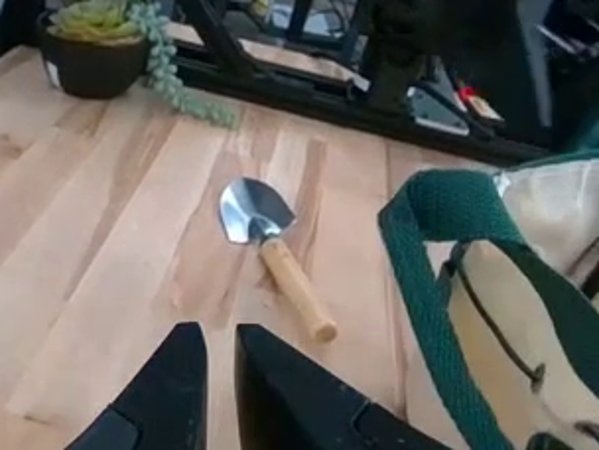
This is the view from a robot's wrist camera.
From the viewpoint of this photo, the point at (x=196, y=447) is 67mm away.
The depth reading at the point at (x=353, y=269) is 435mm.
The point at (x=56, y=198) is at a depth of 407mm.
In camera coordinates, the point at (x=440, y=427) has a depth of 337mm.
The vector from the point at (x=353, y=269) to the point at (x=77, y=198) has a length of 189mm.
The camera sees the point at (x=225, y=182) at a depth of 483mm.
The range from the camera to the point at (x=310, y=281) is 408mm.
